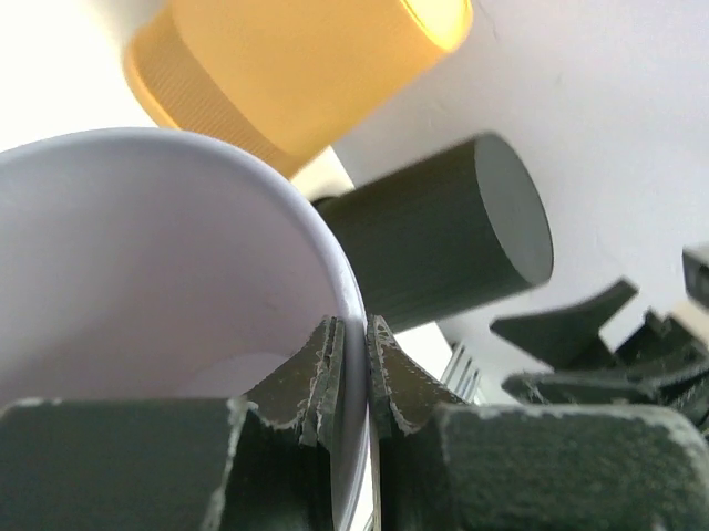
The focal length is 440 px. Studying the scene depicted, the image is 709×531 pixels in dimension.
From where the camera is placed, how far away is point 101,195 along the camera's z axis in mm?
175

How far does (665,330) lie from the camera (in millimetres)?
318

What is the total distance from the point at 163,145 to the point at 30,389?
0.394ft

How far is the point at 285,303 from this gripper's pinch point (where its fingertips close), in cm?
4.2

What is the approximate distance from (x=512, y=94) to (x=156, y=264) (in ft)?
1.819

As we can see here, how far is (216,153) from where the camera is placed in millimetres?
172

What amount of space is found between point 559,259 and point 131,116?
2.019 ft

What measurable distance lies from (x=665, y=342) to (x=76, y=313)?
0.369 meters

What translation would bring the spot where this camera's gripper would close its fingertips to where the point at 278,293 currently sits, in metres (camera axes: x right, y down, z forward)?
(-0.032, -0.008, 0.031)

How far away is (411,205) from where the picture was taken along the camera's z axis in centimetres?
48.1

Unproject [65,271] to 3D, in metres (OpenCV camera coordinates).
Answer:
(-0.125, 0.001, 0.185)

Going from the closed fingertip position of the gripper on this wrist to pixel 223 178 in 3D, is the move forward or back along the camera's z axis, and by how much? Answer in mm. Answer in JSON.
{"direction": "forward", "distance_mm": 22}

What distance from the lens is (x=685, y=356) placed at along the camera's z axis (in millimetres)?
271

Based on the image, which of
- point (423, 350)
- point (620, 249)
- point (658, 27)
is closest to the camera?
point (658, 27)

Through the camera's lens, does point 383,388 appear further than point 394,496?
Yes

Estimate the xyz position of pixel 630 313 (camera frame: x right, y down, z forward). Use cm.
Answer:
(42.5, 6.7, 66.2)

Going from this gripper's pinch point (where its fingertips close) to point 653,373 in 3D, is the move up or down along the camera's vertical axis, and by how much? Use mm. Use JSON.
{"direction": "down", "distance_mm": 48}

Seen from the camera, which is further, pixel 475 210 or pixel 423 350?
pixel 423 350

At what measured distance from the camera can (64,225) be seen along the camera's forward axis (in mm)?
177

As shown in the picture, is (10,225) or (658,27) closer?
(10,225)

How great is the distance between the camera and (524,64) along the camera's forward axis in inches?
22.35

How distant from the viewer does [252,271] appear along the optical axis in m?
0.184

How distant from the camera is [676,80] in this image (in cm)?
50.3

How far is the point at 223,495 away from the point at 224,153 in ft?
0.517

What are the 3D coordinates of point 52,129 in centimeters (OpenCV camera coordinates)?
(-28.7, -13.3, 40.8)

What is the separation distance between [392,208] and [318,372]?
418mm

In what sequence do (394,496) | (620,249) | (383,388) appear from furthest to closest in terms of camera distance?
(620,249) > (383,388) > (394,496)
